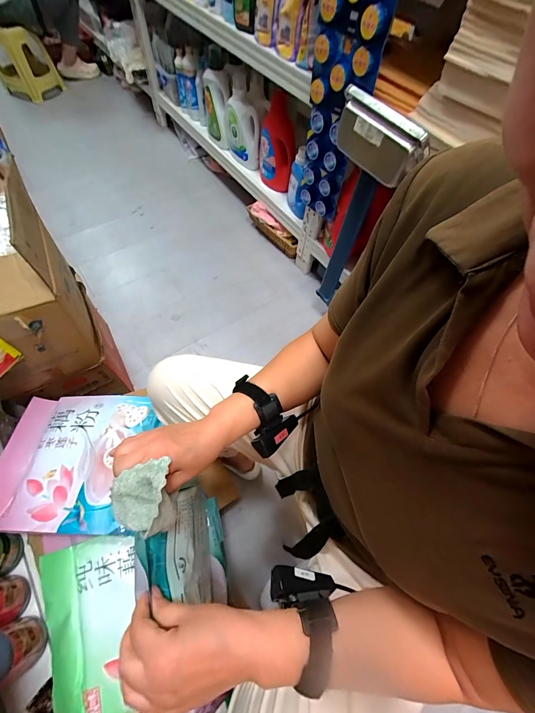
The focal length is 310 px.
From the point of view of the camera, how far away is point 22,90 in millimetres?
1514

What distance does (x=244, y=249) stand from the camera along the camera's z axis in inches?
52.36

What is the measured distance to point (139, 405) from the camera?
0.693 m

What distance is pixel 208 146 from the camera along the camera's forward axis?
1403mm

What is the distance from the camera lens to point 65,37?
1462 mm

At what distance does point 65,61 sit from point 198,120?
2.893ft

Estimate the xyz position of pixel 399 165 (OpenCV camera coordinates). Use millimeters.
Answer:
(267, -387, 620)

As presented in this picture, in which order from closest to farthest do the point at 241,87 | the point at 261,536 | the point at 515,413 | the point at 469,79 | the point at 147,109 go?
the point at 515,413
the point at 469,79
the point at 261,536
the point at 241,87
the point at 147,109

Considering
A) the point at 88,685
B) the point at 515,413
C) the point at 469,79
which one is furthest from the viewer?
the point at 469,79

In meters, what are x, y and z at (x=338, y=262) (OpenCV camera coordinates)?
(0.224, -0.296, 0.961)

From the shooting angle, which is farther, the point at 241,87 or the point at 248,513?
the point at 241,87

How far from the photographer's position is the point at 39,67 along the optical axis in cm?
147.2

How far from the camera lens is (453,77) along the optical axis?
0.553 metres

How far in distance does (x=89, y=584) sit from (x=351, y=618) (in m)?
0.493

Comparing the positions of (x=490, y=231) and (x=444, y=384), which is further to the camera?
(x=444, y=384)

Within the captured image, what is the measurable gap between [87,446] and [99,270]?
80.8 centimetres

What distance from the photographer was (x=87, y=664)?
0.502 metres

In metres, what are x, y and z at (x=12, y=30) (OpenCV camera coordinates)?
(-1.051, -1.343, 1.258)

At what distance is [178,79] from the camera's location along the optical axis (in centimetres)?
126.5

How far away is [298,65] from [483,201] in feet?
2.931

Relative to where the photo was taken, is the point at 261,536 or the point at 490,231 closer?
the point at 490,231

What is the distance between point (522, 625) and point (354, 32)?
3.067ft

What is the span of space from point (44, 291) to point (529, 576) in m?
0.743
